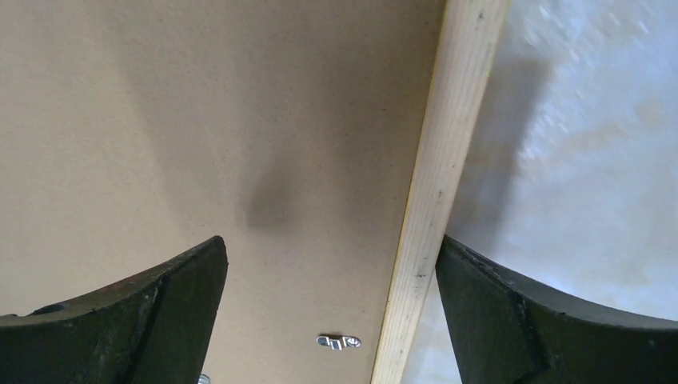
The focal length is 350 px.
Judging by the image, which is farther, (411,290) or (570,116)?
(411,290)

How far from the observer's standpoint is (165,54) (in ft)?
0.441

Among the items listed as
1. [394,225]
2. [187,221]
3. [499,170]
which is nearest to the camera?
[499,170]

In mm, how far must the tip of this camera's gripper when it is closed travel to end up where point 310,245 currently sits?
19

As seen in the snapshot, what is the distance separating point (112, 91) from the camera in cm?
14.8

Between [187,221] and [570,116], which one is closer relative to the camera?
[570,116]

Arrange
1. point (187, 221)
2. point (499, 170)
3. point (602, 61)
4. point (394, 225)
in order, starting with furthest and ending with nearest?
point (187, 221)
point (394, 225)
point (499, 170)
point (602, 61)

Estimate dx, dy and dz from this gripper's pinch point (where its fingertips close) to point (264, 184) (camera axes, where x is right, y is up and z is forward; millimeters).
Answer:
(-29, 25, 5)

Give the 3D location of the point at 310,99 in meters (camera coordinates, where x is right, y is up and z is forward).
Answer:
(-0.011, 0.036, 0.131)

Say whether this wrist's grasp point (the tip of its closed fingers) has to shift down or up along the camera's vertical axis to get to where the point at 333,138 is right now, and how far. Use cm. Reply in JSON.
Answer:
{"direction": "up", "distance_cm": 4.3}

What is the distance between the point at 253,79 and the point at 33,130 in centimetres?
12.4

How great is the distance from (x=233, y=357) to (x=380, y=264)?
131 millimetres

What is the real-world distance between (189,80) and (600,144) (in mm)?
152

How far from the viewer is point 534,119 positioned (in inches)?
4.56

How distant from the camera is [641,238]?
127 millimetres

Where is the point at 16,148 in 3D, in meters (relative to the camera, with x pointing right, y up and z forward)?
(-0.167, 0.024, 0.177)

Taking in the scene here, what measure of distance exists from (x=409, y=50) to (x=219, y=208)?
4.35 inches

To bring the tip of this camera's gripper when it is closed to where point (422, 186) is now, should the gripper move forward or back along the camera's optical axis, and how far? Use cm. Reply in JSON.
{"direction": "back", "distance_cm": 2.6}

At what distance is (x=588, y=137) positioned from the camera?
4.51 inches

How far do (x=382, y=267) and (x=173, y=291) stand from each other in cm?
9.4

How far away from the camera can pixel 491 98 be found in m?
0.116

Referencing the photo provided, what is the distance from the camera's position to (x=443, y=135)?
113 millimetres

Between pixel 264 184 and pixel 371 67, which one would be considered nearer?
pixel 371 67

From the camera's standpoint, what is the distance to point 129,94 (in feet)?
0.481

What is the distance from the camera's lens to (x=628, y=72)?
10.3 centimetres

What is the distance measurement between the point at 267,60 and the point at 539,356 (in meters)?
0.121

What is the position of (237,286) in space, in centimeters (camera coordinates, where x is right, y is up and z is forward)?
(-5.6, -5.0, 18.9)
